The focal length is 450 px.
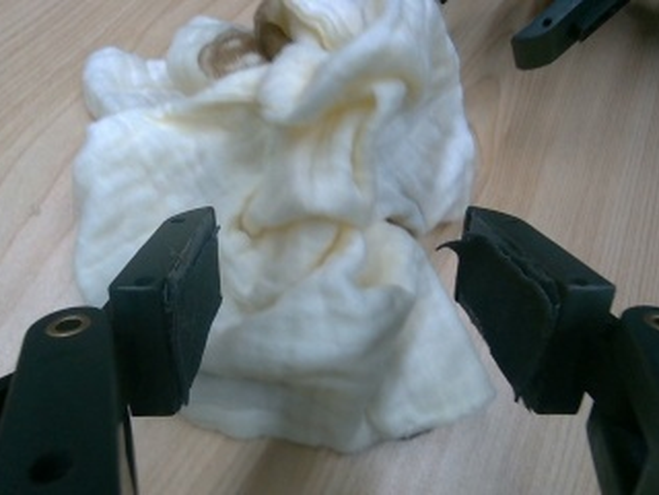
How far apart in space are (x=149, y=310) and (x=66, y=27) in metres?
0.174

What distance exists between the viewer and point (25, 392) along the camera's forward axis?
0.180ft

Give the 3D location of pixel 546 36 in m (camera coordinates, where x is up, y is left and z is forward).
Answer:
(0.077, -0.079, 0.165)

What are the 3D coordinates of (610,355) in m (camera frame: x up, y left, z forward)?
(-0.017, -0.044, 0.071)

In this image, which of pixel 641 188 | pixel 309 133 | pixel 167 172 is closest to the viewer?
pixel 309 133

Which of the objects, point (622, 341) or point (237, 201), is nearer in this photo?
point (622, 341)

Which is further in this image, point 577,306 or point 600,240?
point 600,240

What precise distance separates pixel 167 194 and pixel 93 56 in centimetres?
8.3

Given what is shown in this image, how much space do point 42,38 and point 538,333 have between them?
21.0 centimetres

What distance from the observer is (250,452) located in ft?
0.409

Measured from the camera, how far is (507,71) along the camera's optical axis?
22.1cm

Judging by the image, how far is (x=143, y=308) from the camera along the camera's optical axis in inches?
2.72

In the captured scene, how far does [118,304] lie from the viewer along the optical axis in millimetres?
70

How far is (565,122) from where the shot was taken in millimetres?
211

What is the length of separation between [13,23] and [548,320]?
0.732 feet

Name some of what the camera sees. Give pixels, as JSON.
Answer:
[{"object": "crumpled white cloth", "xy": [303, 238]}]

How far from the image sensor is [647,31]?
0.257m

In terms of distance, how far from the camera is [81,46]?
0.589 feet
